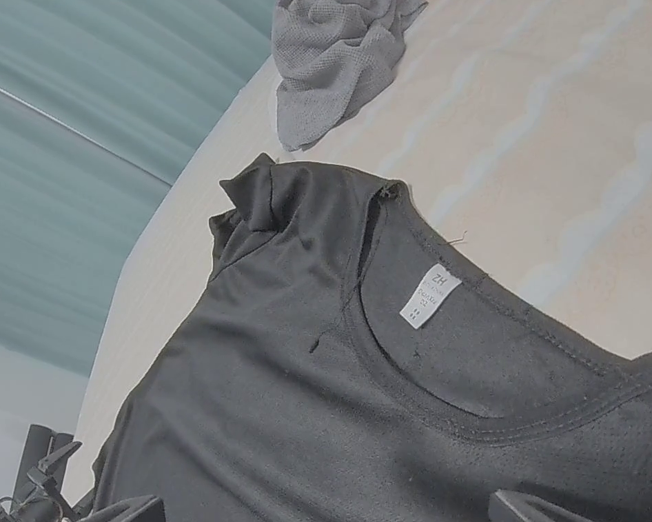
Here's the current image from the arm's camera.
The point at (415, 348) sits 6.3 inches from the camera.
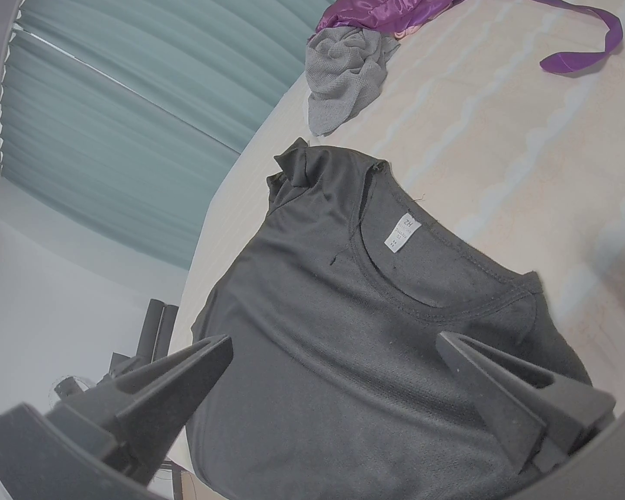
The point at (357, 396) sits 5.7 inches from the camera.
